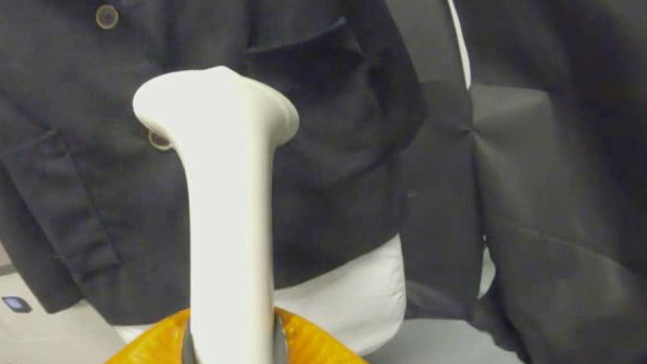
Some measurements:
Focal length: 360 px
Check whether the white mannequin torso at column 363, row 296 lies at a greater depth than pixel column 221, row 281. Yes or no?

Yes

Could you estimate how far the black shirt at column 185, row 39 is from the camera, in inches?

10.3 in

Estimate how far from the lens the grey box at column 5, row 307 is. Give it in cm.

33.3 cm

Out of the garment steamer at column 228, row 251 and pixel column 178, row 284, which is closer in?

The garment steamer at column 228, row 251

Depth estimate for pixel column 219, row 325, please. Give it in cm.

10.9 cm

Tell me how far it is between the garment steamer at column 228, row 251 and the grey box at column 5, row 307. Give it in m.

0.500 m

